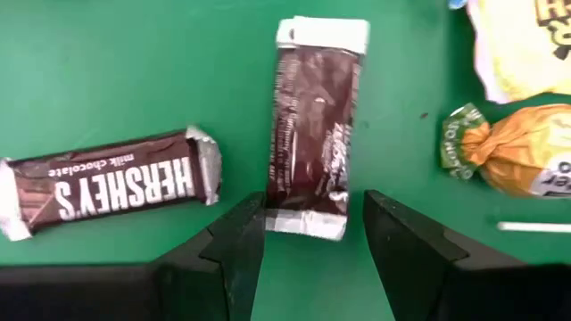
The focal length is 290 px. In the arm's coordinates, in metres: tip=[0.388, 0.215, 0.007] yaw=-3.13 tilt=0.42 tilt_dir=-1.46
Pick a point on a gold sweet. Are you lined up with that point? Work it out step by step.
Gold sweet: pixel (517, 152)
Spot straight below the gripper: (312, 208)
Error right in the image: about 0.065 m
Error up in the image: about 0.019 m
Image right, in the arm's axes = (cos(yaw), sin(yaw)) = (cos(-3.13), sin(-3.13)) = (-1.000, -0.012)
Image up, in the arm's axes = (-sin(yaw), cos(yaw)) = (0.012, -1.000)
Move = error right * image right + error up * image up = 0.065 * (-1.000, -0.012) + 0.019 * (0.012, -1.000) = (-0.065, -0.020) m
New position = tip + move = (0.388, 0.215) + (-0.065, -0.020) = (0.323, 0.195) m
Distance to move = sqrt((-0.065)^2 + (-0.020)^2) = 0.068 m
Lined up (within 0.02 m)? 0.068 >= 0.02, so no
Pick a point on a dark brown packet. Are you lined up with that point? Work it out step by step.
Dark brown packet: pixel (311, 125)
Spot straight below the gripper: (312, 208)
Error right in the image: about -0.001 m
Error up in the image: about 0.029 m
Image right, in the arm's axes = (cos(yaw), sin(yaw)) = (cos(-3.13), sin(-3.13)) = (-1.000, -0.012)
Image up, in the arm's axes = (-sin(yaw), cos(yaw)) = (0.012, -1.000)
Move = error right * image right + error up * image up = -0.001 * (-1.000, -0.012) + 0.029 * (0.012, -1.000) = (0.001, -0.029) m
New position = tip + move = (0.388, 0.215) + (0.001, -0.029) = (0.389, 0.186) m
Distance to move = sqrt(0.001^2 + (-0.029)^2) = 0.029 m
Lined up (within 0.02 m)? 0.029 >= 0.02, so no
